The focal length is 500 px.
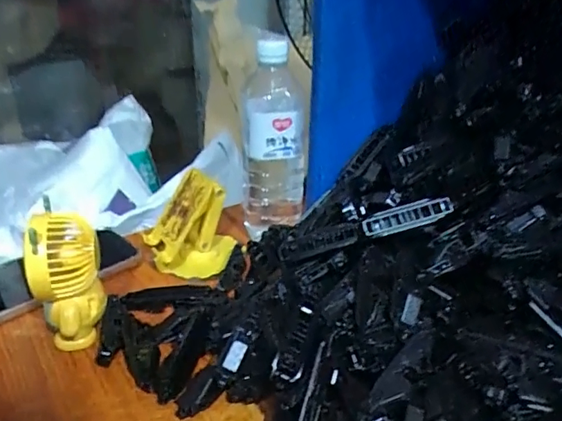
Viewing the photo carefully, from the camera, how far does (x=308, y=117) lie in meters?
0.50

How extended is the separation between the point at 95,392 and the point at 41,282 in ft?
0.29

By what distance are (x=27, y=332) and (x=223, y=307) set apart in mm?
170

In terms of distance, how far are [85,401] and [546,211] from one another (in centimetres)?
35.1

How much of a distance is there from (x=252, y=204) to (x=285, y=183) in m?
0.05

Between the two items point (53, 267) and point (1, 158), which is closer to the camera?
point (53, 267)

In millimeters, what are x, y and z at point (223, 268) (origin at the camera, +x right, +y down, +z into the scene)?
(-58, 59, 504)

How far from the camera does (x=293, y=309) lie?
1.232 feet

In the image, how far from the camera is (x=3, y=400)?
14.06 inches

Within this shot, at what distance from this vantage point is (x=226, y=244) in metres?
0.56

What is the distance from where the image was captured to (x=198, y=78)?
8.027 ft

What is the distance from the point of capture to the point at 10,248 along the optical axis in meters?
0.56

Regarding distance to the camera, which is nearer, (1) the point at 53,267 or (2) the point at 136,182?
(1) the point at 53,267

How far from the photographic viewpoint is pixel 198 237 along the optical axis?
19.80 inches

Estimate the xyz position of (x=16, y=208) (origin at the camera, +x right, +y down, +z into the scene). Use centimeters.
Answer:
(-41.0, -0.3, 77.2)

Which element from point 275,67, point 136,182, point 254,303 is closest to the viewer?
point 254,303

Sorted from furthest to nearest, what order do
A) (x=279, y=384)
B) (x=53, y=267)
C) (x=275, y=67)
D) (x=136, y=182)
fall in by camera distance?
(x=136, y=182), (x=275, y=67), (x=53, y=267), (x=279, y=384)

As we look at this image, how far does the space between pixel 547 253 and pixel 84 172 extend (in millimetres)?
867

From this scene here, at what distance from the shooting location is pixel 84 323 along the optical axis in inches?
15.50

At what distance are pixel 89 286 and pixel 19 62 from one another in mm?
1967

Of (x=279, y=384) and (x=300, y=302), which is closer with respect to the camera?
(x=279, y=384)

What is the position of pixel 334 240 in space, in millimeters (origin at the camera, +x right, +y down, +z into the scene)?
(47, 26, 431)

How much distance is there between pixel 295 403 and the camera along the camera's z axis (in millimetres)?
322
